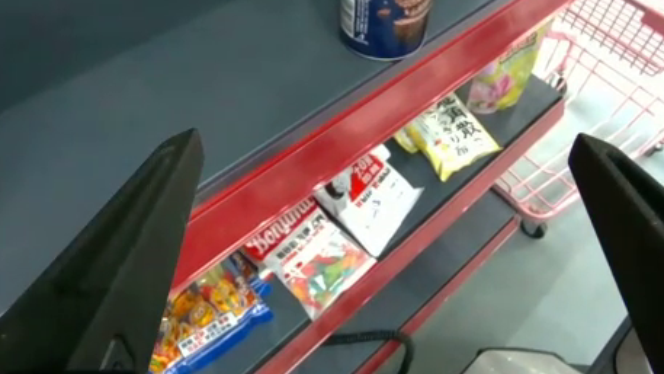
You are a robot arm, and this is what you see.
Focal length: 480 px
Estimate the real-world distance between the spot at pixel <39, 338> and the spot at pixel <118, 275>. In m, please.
0.015 m
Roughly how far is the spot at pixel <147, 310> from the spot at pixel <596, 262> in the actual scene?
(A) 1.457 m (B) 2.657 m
(A)
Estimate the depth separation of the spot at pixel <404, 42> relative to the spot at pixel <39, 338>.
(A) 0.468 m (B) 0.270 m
(B)
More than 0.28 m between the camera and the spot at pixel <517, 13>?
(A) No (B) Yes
(B)
